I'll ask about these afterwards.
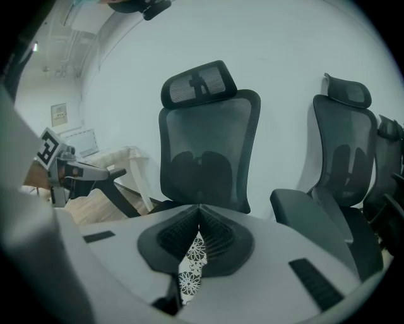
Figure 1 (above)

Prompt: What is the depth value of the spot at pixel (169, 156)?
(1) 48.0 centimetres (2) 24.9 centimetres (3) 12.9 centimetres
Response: (1)

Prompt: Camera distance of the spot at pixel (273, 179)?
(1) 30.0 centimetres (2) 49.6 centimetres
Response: (2)

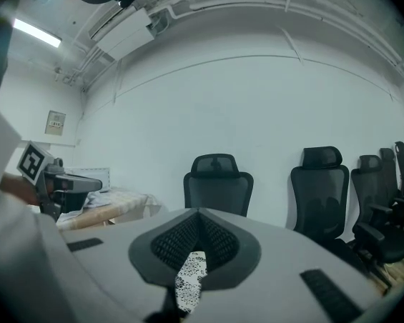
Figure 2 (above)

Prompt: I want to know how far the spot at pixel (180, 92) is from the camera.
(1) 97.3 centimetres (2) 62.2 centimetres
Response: (1)

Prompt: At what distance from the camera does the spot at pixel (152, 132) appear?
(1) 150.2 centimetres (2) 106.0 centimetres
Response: (2)

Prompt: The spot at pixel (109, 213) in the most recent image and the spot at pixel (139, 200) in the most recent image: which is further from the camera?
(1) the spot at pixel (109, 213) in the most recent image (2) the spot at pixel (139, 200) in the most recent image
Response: (2)

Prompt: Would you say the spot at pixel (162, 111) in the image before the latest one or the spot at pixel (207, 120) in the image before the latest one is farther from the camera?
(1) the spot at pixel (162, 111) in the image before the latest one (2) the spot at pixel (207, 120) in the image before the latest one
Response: (1)

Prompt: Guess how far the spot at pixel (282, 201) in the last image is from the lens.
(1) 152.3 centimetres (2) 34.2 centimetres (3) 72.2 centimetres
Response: (3)

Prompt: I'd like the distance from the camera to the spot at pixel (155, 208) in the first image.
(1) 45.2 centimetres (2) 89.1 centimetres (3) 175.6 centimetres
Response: (1)

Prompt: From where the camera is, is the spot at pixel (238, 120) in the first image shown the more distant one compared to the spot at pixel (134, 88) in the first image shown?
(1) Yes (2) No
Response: (2)

